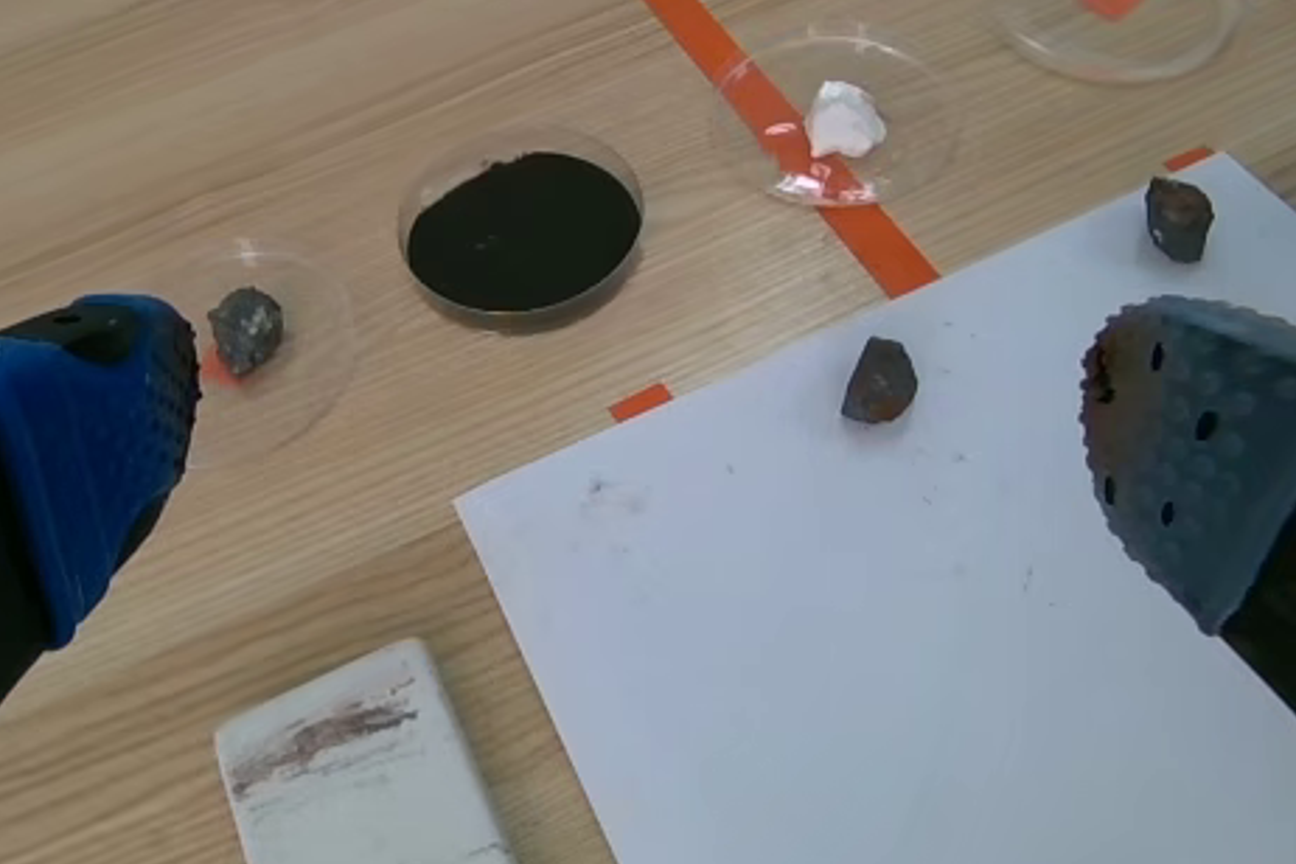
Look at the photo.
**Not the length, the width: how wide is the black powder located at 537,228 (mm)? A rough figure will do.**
Roughly 83 mm.

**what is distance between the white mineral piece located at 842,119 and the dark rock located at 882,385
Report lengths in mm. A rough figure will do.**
Roughly 117 mm.

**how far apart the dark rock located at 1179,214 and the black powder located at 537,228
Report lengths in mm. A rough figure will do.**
Roughly 213 mm.

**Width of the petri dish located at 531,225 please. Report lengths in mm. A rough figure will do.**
Roughly 90 mm.

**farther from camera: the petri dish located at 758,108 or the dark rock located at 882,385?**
The petri dish.

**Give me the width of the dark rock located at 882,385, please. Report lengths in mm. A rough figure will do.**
Roughly 21 mm.

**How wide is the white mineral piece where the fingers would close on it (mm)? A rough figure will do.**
Roughly 28 mm.

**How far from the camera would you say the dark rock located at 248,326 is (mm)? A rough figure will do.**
Roughly 372 mm.

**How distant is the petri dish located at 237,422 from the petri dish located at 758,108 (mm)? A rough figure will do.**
Roughly 228 mm.

